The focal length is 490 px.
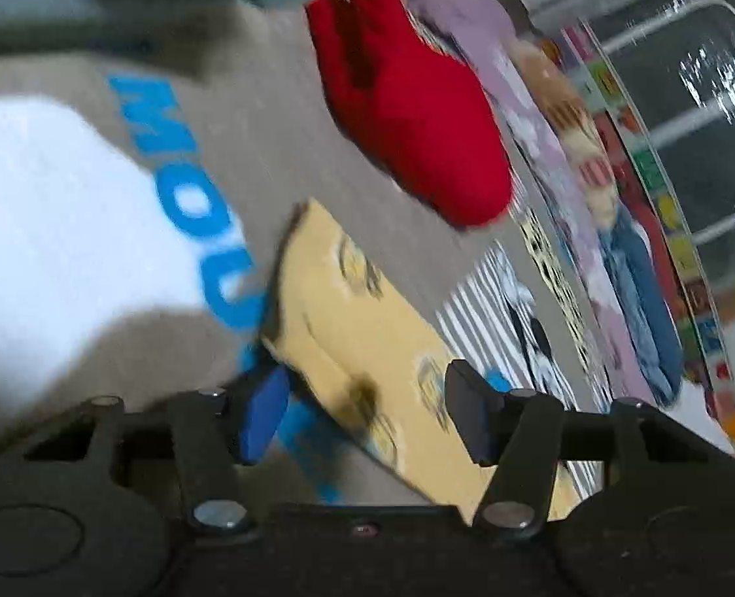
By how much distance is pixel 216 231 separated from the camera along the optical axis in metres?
0.162

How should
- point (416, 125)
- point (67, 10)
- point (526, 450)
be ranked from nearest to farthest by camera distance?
point (526, 450) → point (67, 10) → point (416, 125)

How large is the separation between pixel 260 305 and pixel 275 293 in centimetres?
1.1

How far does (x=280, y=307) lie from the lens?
0.168m

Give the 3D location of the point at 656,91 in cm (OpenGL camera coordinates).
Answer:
(103.1, 71.1, -139.4)

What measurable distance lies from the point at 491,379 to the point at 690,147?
5.348ft

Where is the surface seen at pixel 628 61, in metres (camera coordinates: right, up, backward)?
(0.925, 0.811, -1.390)

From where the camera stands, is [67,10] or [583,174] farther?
[583,174]

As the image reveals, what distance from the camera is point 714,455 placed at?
6.6cm

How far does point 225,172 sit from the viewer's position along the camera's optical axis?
0.582ft

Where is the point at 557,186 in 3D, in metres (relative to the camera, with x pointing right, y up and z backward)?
(0.496, 0.286, -1.182)

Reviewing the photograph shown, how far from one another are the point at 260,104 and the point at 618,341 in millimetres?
1254

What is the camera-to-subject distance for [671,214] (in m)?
1.462

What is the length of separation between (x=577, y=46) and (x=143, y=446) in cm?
177.6

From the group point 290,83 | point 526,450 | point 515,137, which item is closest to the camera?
point 526,450

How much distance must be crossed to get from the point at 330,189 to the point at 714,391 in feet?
6.443

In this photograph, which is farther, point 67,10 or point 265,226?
point 265,226

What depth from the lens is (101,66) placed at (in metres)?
0.135

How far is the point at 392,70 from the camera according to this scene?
0.899 feet

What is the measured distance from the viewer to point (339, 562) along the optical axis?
54 mm

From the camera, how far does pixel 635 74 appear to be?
139.8cm

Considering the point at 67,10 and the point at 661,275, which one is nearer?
the point at 67,10

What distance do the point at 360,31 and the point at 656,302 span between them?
4.168 ft
